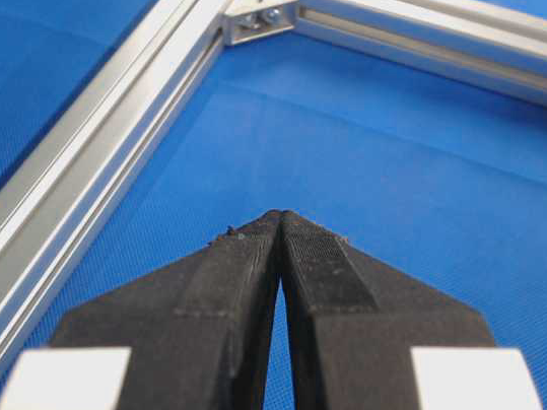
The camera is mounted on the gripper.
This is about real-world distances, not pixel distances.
- Between point column 465, row 268 and point column 182, row 91, how far is it?
- Best guess: 143 mm.
- Check whether the distance from the camera to point column 339, row 348 is below 30 mm.
- No
- When you look at this picture and think about how far things are from the camera, which would you say is nearer, point column 460, row 192 or point column 532, row 349?
- The nearer one is point column 532, row 349.
- Of point column 182, row 91 and point column 465, row 268, which lies nearer to the camera?
- Point column 465, row 268, by the look of it.
